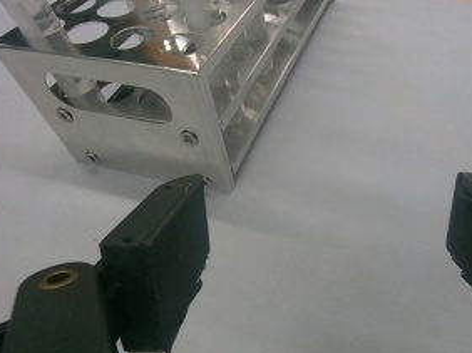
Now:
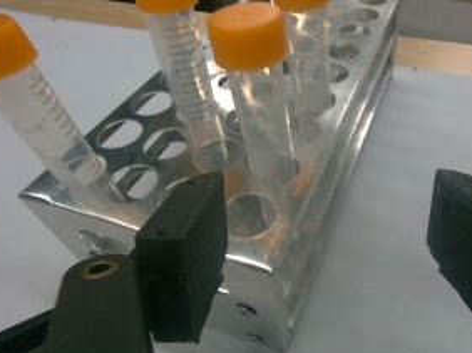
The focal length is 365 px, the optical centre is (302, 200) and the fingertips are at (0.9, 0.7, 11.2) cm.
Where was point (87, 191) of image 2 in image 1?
[49, 39]
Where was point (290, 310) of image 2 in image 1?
[231, 157]
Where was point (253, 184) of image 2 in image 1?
[186, 23]
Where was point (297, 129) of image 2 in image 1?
out of view
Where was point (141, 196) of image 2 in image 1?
[94, 39]
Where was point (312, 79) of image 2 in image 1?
out of view
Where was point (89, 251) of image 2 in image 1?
[57, 107]
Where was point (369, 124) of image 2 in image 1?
[309, 30]
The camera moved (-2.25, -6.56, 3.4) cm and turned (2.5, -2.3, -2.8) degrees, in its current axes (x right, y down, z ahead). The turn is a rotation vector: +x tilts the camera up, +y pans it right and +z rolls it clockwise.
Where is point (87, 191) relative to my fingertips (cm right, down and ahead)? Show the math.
In image 1: (49, 39)
Lens distortion: small
Corrected for the turn = (49, 39) rotated by (-2.5, 2.3, 2.8) degrees = (82, 50)
Shift in y = 50 − 191 = -141 px
Pixels from centre = 50 − 200 = -150 px
Depth = (focal length × move down − pixels from centre × move ahead) / shift = (365 × (-6.56) − (-150) × 3.4) / (-141) = (-2394.4 − (-510)) / (-141) = -1884.4 / (-141) = 13.4 cm
Right of the camera = (x − centre x) × depth / focal length = (87 − 302) × 13.4 / 365 = -7.9 cm
Down from the camera = (y − centre y) × depth / focal length = (191 − 200) × 13.4 / 365 = -0.3 cm
Offset = (right, down, depth) − fingertips = (-7.9, -0.3, 13.4) − (0.9, 0.7, 11.2) = (-8.8, -1.0, 2.2) cm
Would the fingertips close on that exact spot? no
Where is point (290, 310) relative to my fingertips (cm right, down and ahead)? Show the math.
In image 1: (231, 157)
Lens distortion: small
Corrected for the turn = (231, 157) rotated by (-2.5, 2.3, 2.8) degrees = (248, 170)
Shift in y = 170 − 310 = -140 px
Pixels from centre = 170 − 200 = -30 px
Depth = (focal length × move down − pixels from centre × move ahead) / shift = (365 × (-6.56) − (-30) × 3.4) / (-140) = (-2394.4 − (-102)) / (-140) = -2292.4 / (-140) = 16.4 cm
Right of the camera = (x − centre x) × depth / focal length = (290 − 302) × 16.4 / 365 = -0.5 cm
Down from the camera = (y − centre y) × depth / focal length = (310 − 200) × 16.4 / 365 = 4.9 cm
Offset = (right, down, depth) − fingertips = (-0.5, 4.9, 16.4) − (0.9, 0.7, 11.2) = (-1.4, 4.2, 5.2) cm
Would the fingertips close on that exact spot? no
